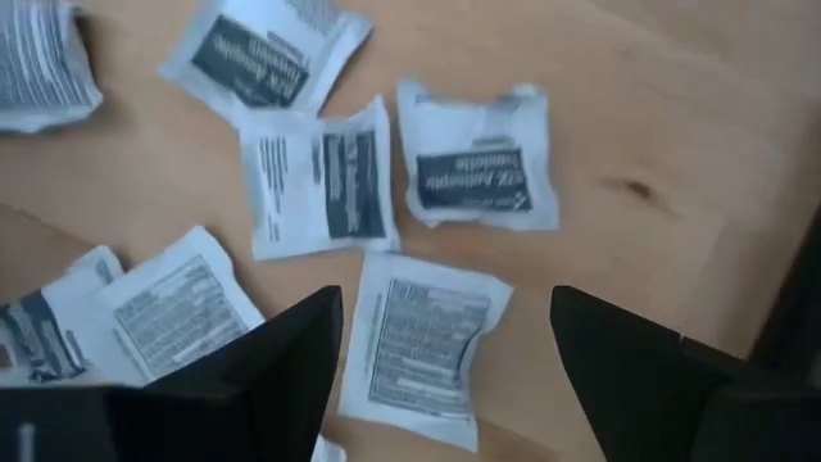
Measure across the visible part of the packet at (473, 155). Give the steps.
Physical size ≈ 4.6 cm
Edge pixels: (404, 155), (548, 155)
Apparent size = 548 − 404 = 144 px
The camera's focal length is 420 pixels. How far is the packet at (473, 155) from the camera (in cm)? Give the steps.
Depth = focal length × physical size ÷ apparent size = 420 × 4.6 ÷ 144 = 13.4 cm
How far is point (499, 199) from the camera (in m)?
0.132
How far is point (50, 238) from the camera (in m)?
0.143
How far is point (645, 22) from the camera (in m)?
0.138
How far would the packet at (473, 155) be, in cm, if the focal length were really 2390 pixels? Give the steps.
Depth = focal length × physical size ÷ apparent size = 2390 × 4.6 ÷ 144 = 76.3 cm
